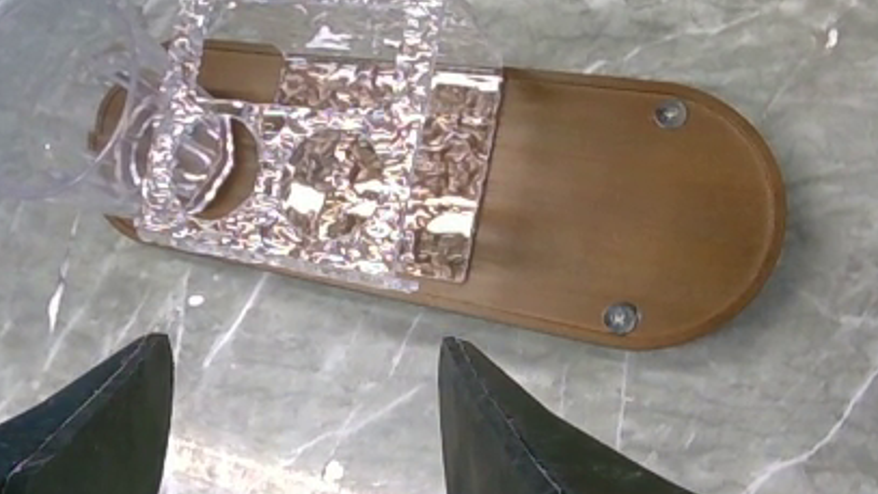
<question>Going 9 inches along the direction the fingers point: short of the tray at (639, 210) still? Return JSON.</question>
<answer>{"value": false}</answer>
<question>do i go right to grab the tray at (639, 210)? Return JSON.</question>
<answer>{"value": true}</answer>
